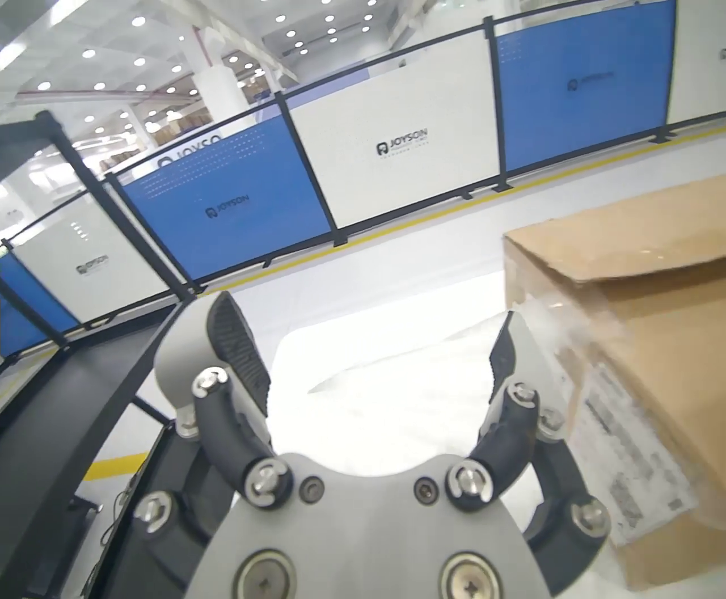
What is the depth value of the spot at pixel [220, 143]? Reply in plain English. Maybe 197 cm.
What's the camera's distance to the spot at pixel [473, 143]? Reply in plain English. The camera is 211 cm from the spot at pixel [473, 143].
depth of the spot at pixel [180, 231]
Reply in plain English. I'd estimate 230 cm.
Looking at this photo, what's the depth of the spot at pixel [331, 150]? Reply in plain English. 208 cm from the camera.
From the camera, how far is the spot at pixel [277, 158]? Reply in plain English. Estimated at 206 cm.
